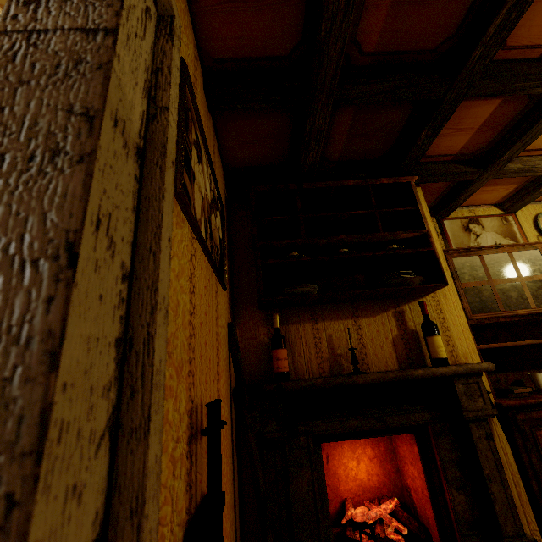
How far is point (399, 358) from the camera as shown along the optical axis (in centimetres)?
203

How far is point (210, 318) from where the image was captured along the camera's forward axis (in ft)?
3.94

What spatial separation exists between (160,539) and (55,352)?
0.49 m

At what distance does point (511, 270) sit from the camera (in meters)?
2.38

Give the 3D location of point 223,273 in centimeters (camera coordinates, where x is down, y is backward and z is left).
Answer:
(2, -170, 30)

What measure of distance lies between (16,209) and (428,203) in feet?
11.5

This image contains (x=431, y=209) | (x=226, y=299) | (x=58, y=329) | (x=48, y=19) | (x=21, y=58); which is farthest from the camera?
(x=431, y=209)

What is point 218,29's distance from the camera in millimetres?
1365

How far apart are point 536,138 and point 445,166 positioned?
23.7 inches

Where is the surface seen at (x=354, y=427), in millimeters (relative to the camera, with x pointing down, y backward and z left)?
(1044, -1811, -557)

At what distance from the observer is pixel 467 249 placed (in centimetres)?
247

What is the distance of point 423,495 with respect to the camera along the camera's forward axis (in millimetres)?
1841

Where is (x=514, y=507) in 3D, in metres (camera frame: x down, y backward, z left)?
(1.40, -1.60, -1.44)

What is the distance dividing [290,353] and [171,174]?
66.5 inches

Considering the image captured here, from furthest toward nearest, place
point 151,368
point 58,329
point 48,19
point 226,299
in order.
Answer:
1. point 226,299
2. point 48,19
3. point 151,368
4. point 58,329

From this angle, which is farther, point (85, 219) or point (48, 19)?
point (48, 19)

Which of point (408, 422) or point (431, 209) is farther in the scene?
point (431, 209)

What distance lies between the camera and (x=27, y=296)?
315mm

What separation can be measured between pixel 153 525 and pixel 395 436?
7.78 ft

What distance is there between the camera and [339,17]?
4.14 feet

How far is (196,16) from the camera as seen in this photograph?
1311 mm

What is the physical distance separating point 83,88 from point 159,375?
0.49 meters

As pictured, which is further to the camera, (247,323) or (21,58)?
(247,323)
